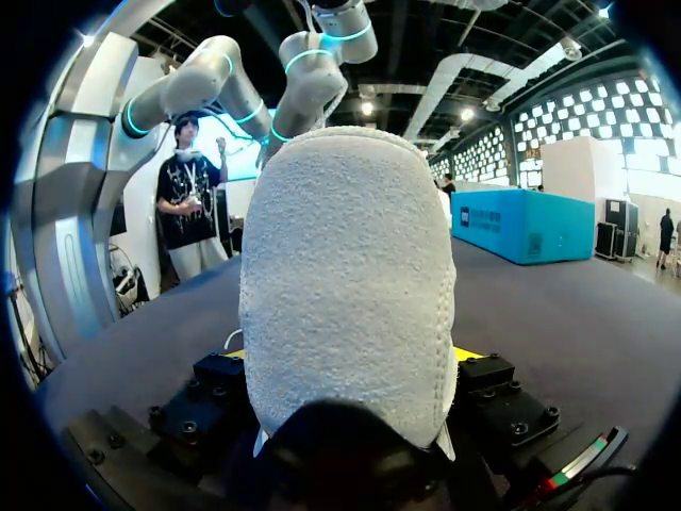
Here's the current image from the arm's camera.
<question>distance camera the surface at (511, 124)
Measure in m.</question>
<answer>4.427 m</answer>
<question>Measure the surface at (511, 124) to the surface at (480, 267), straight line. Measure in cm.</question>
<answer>719.3 cm</answer>
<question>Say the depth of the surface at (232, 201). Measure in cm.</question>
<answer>304.4 cm</answer>
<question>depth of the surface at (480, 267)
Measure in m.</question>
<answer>0.344 m</answer>
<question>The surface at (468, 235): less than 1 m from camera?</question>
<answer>Yes</answer>
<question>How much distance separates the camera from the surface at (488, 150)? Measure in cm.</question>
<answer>561.2 cm</answer>
